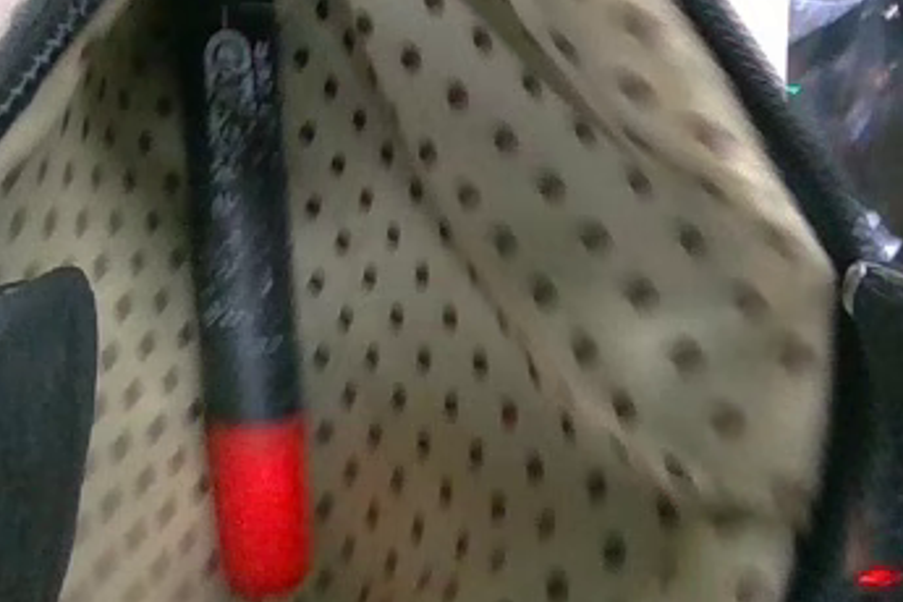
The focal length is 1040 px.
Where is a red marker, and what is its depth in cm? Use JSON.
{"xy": [239, 247], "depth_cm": 17.3}
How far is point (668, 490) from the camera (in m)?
0.123
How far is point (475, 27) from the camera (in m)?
0.131
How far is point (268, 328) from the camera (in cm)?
17.6
